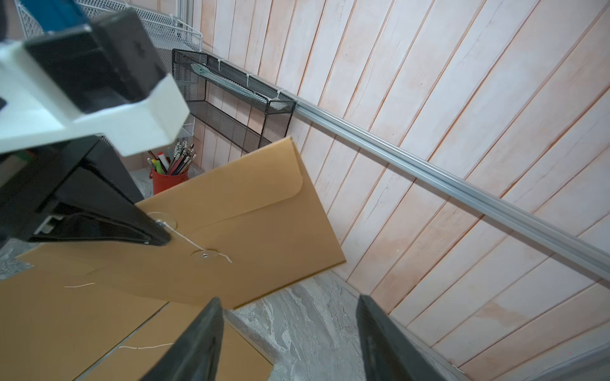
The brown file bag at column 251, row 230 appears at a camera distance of 18 cm.
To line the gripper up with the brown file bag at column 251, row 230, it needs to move 4 cm to the left.
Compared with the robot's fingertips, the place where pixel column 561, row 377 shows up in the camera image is lower.
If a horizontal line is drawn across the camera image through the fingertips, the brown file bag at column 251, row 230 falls above it.
